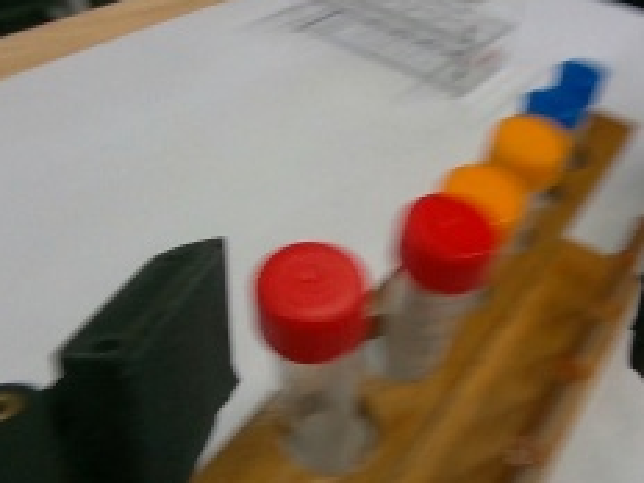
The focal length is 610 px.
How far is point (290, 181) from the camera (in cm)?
34.5
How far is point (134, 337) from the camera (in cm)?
6.7
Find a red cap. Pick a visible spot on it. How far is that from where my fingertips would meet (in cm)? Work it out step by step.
Where the fingertips would meet: pixel (429, 298), depth ≈ 11.4 cm
Red cap: pixel (448, 237), depth ≈ 12.1 cm
Ahead = object depth - fingertip depth = 12.1 - 11.4 = 0.7 cm
Right of the fingertips ≈ 0.4 cm
Down from the fingertips ≈ -1.2 cm
Distance = √(ahead² + right² + down²) = √(0.7² + 0.4² + (-1.2)²) = 1.4 cm
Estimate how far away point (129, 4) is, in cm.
54.1
